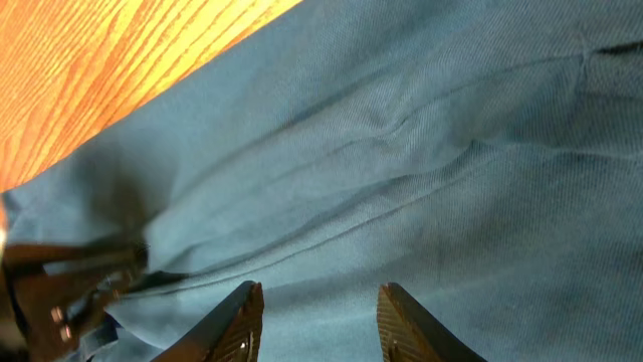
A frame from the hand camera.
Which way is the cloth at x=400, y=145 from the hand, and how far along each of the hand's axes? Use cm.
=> right: 3.6 cm, up: 2.4 cm, forward: 6.9 cm
